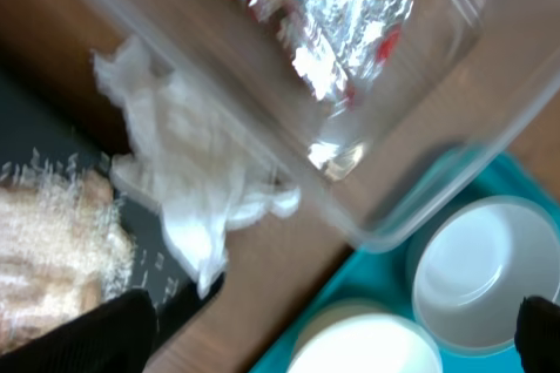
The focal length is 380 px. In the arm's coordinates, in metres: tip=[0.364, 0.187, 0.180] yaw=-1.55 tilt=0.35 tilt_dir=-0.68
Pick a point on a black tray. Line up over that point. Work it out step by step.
Black tray: pixel (0, 106)
Spot straight below the gripper: (276, 173)
Gap right in the image: about -0.164 m
Gap up in the image: about 0.047 m
Image right, in the arm's axes = (cos(yaw), sin(yaw)) = (cos(-1.55), sin(-1.55)) = (0.021, -1.000)
Image up, in the arm's axes = (-sin(yaw), cos(yaw)) = (1.000, 0.021)
Move = gap right * image right + gap up * image up = -0.164 * (0.021, -1.000) + 0.047 * (1.000, 0.021) = (0.044, 0.165) m
Target = tip + move = (0.364, 0.187) + (0.044, 0.165) = (0.408, 0.352) m
Length of the move = sqrt(0.044^2 + 0.165^2) = 0.171 m
Lined up before the move (within 0.02 m)? 0.171 >= 0.02, so no
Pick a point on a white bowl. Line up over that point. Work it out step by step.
White bowl: pixel (488, 262)
Spot straight below the gripper: (276, 173)
Gap right in the image: about 0.175 m
Gap up in the image: about -0.081 m
Image right, in the arm's axes = (cos(yaw), sin(yaw)) = (cos(-1.55), sin(-1.55)) = (0.021, -1.000)
Image up, in the arm's axes = (-sin(yaw), cos(yaw)) = (1.000, 0.021)
Move = gap right * image right + gap up * image up = 0.175 * (0.021, -1.000) + (-0.081) * (1.000, 0.021) = (-0.077, -0.177) m
Target = tip + move = (0.364, 0.187) + (-0.077, -0.177) = (0.287, 0.010) m
Length of the move = sqrt((-0.077)^2 + (-0.177)^2) = 0.193 m
Lined up before the move (within 0.02 m)? 0.193 >= 0.02, so no
